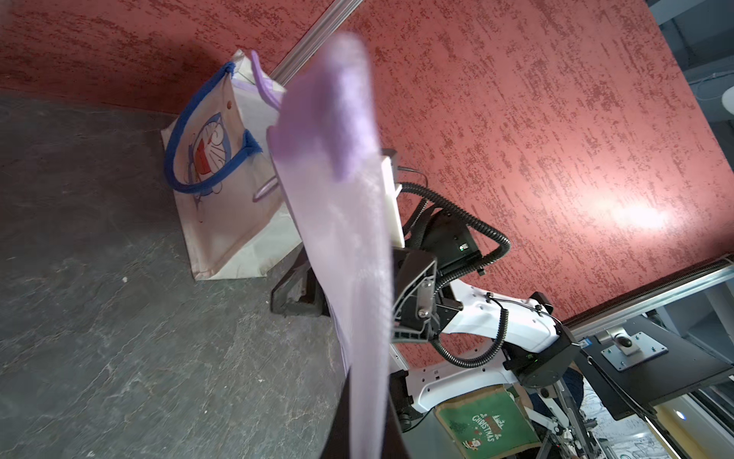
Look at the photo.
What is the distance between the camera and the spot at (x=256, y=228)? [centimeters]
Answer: Roughly 39.9 centimeters.
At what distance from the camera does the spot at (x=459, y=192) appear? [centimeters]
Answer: Roughly 72.2 centimeters.
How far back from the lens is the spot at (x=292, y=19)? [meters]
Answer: Roughly 0.603 meters.
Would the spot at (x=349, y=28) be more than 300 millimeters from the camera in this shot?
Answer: Yes.
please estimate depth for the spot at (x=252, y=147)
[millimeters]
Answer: Roughly 360 millimeters.
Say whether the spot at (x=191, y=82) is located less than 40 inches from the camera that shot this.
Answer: Yes.
